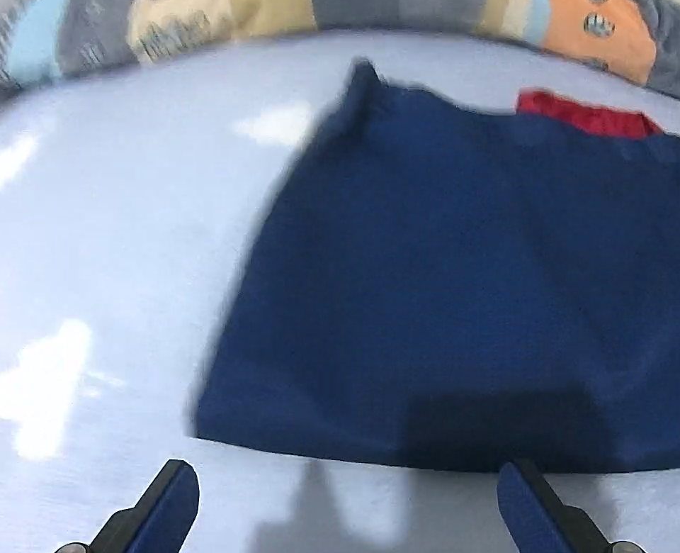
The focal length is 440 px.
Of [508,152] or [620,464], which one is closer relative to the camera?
[620,464]

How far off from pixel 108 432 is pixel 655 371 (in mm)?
316

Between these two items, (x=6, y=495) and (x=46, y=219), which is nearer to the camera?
(x=6, y=495)

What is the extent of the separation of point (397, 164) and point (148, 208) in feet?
0.666

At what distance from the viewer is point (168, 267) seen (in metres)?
0.295

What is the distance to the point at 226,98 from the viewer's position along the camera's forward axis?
0.454 metres

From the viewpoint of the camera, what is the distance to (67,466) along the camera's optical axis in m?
0.205

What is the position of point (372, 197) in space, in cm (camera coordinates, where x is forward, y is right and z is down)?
(28.5, 2.1, -5.2)

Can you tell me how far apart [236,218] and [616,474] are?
0.301 metres

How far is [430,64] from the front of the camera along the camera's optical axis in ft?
1.589

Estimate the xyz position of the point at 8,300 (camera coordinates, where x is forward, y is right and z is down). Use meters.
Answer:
(0.292, -0.277, 0.008)

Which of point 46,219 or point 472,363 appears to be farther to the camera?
point 46,219

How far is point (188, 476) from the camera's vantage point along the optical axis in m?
0.100

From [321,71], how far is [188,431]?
418mm

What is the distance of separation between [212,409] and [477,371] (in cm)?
13.4

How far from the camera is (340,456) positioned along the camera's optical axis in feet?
0.642

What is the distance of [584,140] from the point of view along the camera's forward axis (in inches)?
12.74

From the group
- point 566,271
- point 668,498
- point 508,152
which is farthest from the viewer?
point 508,152

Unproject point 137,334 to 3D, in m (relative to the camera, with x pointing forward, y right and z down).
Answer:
(0.261, -0.130, 0.034)

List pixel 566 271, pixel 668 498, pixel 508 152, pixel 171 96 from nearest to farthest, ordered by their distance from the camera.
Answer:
1. pixel 668 498
2. pixel 566 271
3. pixel 508 152
4. pixel 171 96

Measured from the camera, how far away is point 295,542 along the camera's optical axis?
17.8cm

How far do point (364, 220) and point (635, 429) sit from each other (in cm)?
19.9

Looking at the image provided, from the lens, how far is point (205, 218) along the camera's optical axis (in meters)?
0.324
